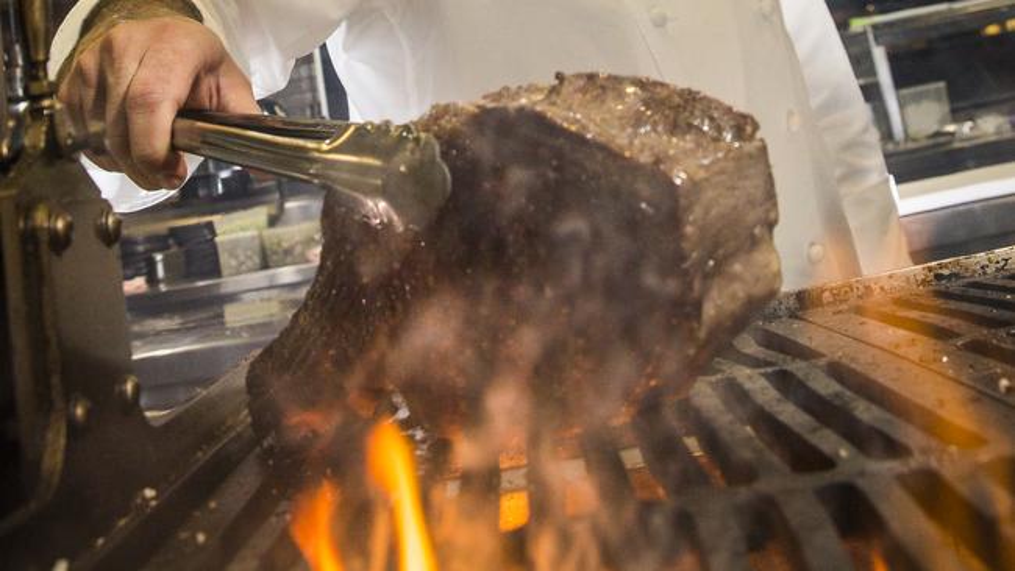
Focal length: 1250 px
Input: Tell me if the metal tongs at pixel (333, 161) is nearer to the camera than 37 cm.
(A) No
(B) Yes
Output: (A) No
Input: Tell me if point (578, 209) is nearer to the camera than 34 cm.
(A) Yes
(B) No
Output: (B) No
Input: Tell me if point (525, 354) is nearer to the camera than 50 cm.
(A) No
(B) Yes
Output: (A) No
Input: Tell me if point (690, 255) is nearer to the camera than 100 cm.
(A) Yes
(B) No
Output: (A) Yes
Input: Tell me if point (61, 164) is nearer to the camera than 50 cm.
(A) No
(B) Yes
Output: (A) No
